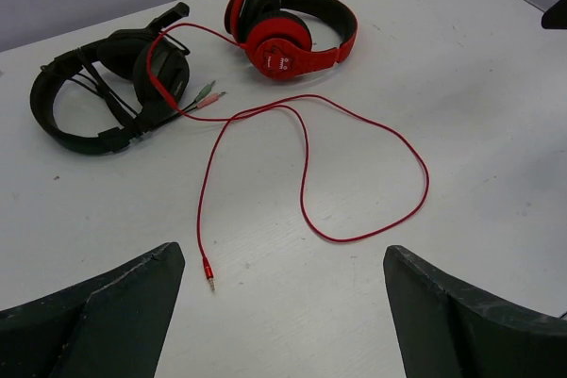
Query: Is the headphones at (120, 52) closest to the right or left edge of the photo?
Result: left
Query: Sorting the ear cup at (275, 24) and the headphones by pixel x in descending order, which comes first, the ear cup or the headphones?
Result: the ear cup
